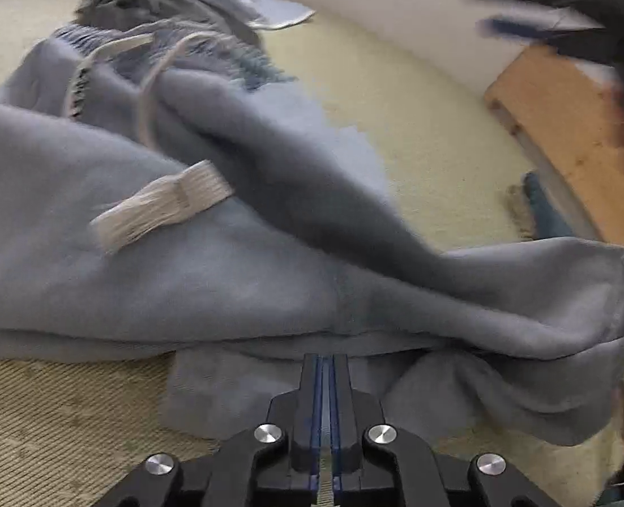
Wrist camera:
Quick sanity check: pixel 209,380 more than 10 centimeters out from the camera? -> Yes.
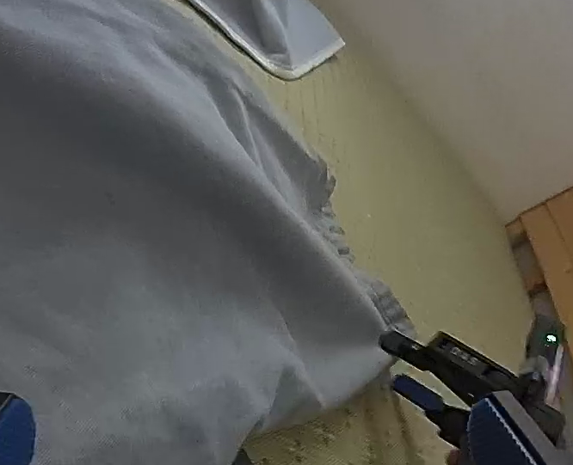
Quick sanity check: pixel 455,186 more than 220 centimeters out from the camera? -> No.
